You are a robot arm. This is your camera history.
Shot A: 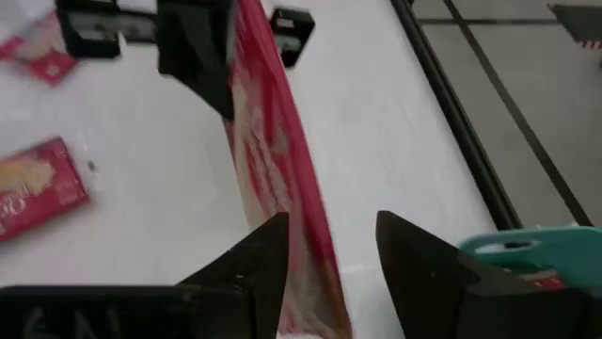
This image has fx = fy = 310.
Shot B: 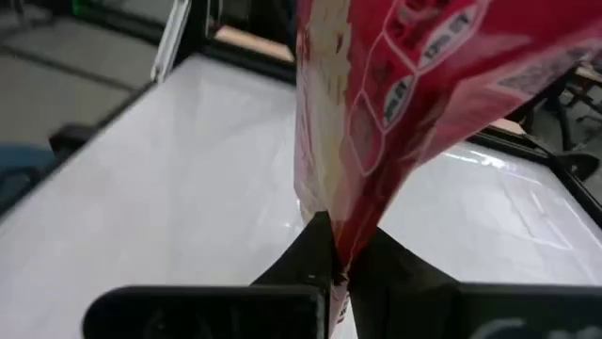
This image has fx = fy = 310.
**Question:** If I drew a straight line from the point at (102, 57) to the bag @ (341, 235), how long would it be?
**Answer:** around 2484mm

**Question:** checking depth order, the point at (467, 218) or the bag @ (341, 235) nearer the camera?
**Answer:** the bag @ (341, 235)

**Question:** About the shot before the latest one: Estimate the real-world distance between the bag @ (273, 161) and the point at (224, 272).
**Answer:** around 70mm

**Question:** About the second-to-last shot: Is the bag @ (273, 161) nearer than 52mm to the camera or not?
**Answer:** no

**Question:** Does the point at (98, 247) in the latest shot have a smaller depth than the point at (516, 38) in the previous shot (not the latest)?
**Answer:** yes

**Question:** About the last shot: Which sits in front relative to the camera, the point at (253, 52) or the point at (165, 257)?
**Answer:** the point at (165, 257)

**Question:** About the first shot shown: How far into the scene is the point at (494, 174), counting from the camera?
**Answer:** around 390mm

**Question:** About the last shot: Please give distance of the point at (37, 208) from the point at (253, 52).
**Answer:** around 421mm

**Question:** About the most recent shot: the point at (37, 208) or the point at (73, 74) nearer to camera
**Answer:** the point at (37, 208)

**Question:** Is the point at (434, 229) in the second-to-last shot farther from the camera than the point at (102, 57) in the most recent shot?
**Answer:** no

